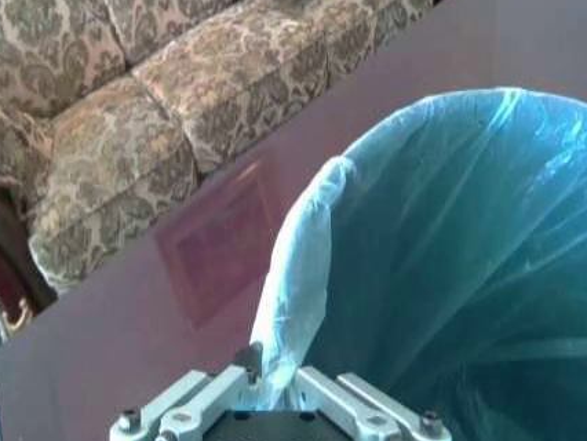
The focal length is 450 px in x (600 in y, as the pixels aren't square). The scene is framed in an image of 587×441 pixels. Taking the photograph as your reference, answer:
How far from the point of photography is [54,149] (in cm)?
143.9

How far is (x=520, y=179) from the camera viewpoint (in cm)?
23.4

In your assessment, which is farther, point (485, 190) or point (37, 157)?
point (37, 157)

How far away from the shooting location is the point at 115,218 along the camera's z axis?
4.267ft

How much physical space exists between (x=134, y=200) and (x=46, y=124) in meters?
0.57

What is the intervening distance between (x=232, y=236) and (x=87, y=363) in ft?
1.11

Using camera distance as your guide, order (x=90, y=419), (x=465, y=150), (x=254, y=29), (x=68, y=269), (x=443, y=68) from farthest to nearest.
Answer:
(x=254, y=29)
(x=68, y=269)
(x=443, y=68)
(x=90, y=419)
(x=465, y=150)

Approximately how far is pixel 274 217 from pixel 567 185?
2.391 ft

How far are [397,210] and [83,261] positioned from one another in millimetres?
1257

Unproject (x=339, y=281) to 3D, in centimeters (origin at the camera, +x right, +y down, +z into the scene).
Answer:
(2.1, 2.1, 21.2)

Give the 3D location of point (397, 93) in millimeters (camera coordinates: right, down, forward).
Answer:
(251, -233, 1122)

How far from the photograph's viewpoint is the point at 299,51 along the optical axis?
1.54 meters

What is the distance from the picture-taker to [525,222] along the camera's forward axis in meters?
0.24

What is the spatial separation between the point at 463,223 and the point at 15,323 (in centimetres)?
137.1

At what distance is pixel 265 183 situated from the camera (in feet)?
3.35

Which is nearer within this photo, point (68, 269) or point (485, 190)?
point (485, 190)

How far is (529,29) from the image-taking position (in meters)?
1.18

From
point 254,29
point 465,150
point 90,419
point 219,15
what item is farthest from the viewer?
point 219,15

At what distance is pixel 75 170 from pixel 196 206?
55.6cm

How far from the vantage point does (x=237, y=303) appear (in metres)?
0.82

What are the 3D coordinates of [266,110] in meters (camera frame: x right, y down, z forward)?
(-0.092, -0.278, 1.514)

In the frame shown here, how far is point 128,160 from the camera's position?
1.33 metres

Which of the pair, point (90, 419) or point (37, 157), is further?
point (37, 157)
